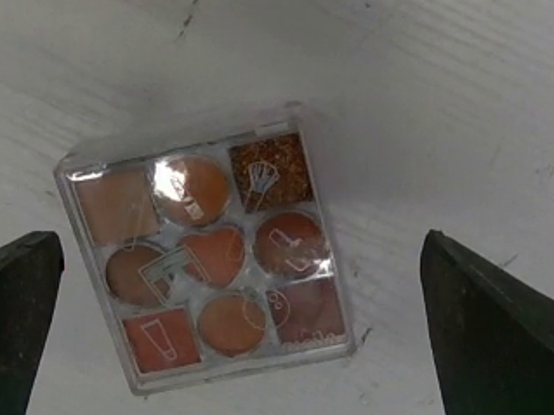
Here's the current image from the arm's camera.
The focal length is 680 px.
The multi-shade palette near column 207, row 249 is roughly 2.6 inches across.
